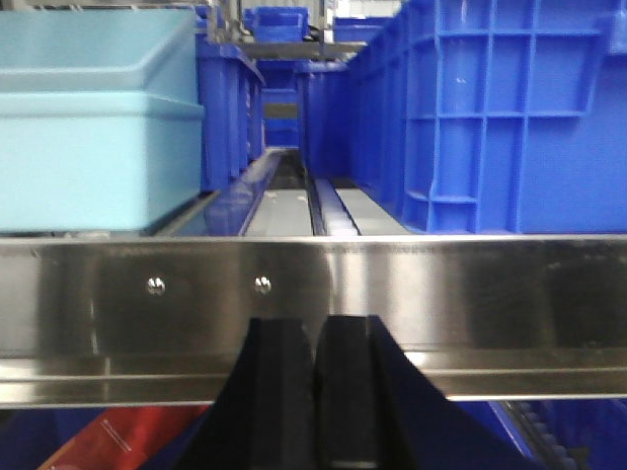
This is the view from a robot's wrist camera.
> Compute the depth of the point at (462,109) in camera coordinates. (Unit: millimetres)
It's roughly 322 mm from the lens.
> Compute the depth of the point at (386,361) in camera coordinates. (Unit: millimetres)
It's roughly 94 mm from the lens.
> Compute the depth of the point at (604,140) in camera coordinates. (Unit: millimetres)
It's roughly 328 mm from the lens.
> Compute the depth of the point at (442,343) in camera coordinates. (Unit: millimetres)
It's roughly 292 mm from the lens.
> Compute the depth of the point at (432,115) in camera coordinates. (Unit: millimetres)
It's roughly 331 mm from the lens.
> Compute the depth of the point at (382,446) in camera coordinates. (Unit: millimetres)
It's roughly 79 mm from the lens.
